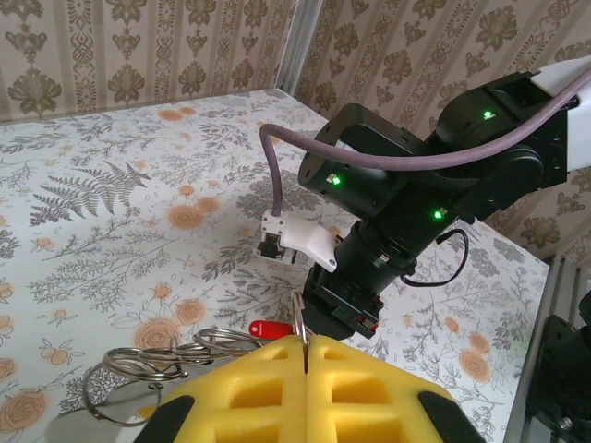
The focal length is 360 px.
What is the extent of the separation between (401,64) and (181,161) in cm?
51.1

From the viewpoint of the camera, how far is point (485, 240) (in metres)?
0.65

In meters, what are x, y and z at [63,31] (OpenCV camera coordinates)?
(-0.338, -0.273, 0.511)

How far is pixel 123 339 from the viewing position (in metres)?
0.33

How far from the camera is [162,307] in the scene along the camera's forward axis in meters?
0.36

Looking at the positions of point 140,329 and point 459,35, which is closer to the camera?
point 140,329

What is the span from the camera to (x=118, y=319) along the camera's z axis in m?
0.34

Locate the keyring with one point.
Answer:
(165, 358)

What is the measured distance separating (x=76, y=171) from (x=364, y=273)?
39.8 centimetres

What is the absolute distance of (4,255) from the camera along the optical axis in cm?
34.9

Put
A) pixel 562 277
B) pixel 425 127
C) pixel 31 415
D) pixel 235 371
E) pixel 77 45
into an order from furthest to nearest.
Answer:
pixel 425 127
pixel 562 277
pixel 77 45
pixel 31 415
pixel 235 371

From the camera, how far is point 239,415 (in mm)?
60

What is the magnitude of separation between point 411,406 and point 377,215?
222 millimetres

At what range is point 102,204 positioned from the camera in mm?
437

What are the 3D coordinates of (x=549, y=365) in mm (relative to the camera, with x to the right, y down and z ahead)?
(317, 182, 449)

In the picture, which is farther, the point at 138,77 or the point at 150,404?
the point at 138,77

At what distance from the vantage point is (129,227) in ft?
1.39

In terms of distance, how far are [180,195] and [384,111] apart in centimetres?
53.0
